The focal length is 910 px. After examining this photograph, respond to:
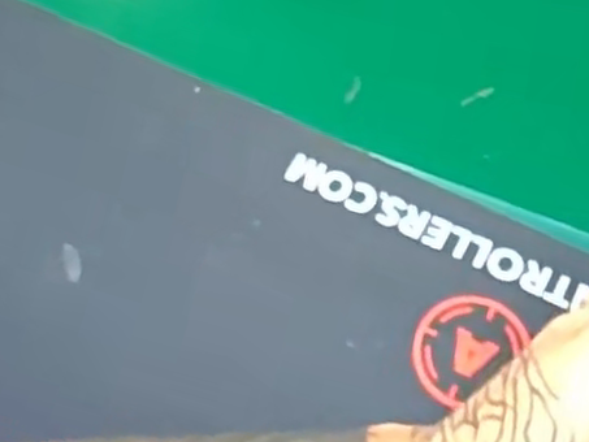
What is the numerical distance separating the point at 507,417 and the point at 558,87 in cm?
31.4

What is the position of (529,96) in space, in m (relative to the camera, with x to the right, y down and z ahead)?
(0.148, -0.078, 0.559)

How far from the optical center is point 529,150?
569mm

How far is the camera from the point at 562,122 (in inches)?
22.17

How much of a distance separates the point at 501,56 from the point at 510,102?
0.030 meters

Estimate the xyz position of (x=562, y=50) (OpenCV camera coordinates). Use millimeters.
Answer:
(166, -106, 548)

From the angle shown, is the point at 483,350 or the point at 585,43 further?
the point at 585,43

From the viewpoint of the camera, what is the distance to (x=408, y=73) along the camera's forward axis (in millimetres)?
567

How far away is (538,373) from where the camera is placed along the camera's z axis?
0.945 feet

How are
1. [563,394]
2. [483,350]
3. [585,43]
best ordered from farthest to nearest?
[585,43], [483,350], [563,394]

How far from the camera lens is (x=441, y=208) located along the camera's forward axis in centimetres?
40.7

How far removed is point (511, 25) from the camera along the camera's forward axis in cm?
54.3

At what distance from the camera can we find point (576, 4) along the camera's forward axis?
1.755 ft

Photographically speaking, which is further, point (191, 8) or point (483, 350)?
point (191, 8)

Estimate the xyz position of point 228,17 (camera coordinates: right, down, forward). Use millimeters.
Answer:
(-42, -131, 581)

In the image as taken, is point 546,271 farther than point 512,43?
No

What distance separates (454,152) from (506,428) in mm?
301

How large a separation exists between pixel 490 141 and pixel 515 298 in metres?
0.206

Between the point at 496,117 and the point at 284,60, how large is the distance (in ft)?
0.463

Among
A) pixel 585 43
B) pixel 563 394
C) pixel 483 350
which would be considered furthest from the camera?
pixel 585 43

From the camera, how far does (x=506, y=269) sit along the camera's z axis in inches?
15.33

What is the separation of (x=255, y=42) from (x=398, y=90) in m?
0.098

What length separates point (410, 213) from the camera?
0.408 meters
